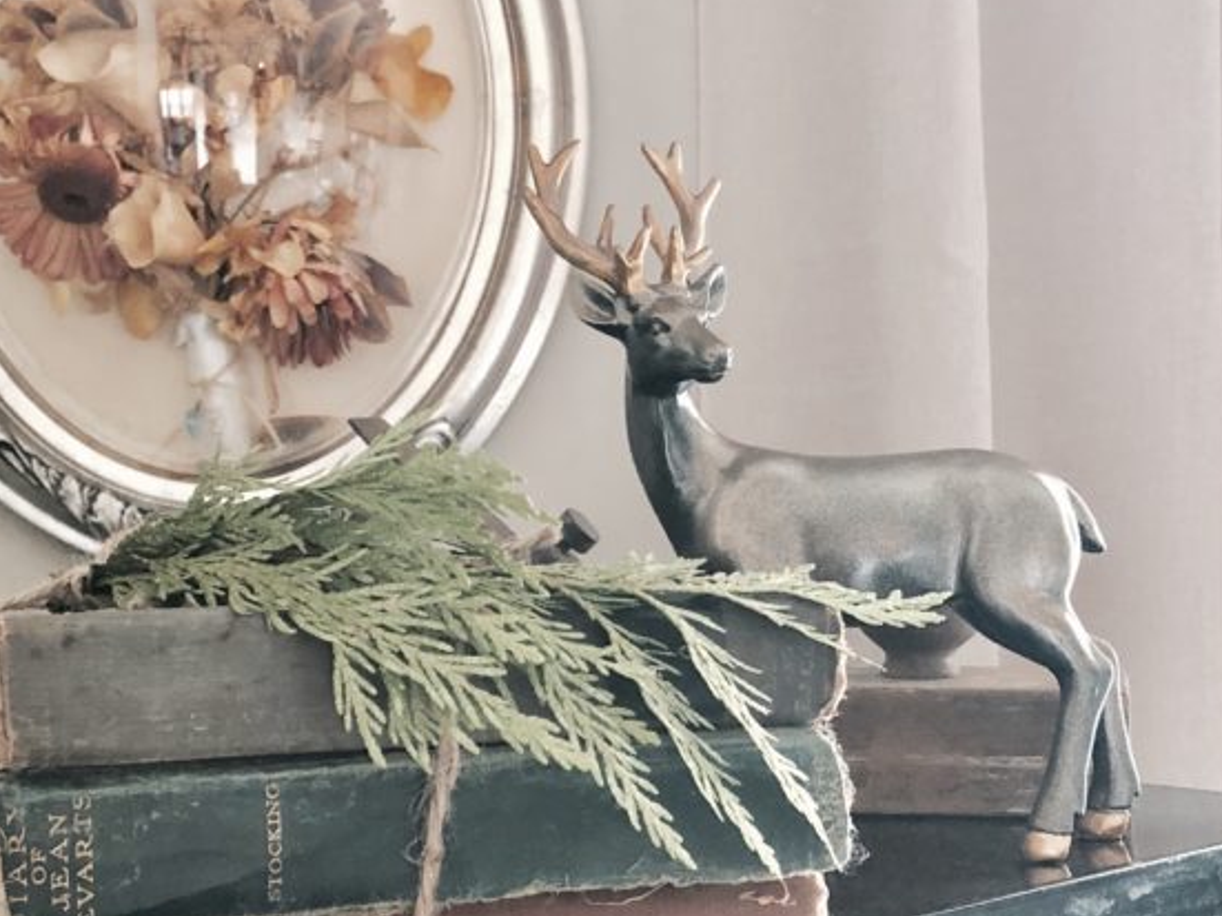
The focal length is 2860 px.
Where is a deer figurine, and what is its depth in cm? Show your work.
Pixel: (850, 500)
Edges: (522, 194), (1136, 766)
Size in pixels = √((1136 - 522)² + (766 - 194)²) = 839 px
Real size ≈ 20.4 cm
Distance = focal length · real size / size in pixels = 2860 · 20.4 / 839 = 69.5 cm
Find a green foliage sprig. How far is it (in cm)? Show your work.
Pixel: (486, 626)
Edges: (138, 522), (937, 617)
Size in pixels = √((937 - 138)² + (617 - 522)²) = 805 px
Real size ≈ 16.7 cm
Distance = focal length · real size / size in pixels = 2860 · 16.7 / 805 = 59.3 cm
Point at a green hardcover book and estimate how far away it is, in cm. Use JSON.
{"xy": [240, 684], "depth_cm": 57.3}
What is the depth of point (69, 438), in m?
0.87
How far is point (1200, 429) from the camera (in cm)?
91.3
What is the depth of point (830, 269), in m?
0.98
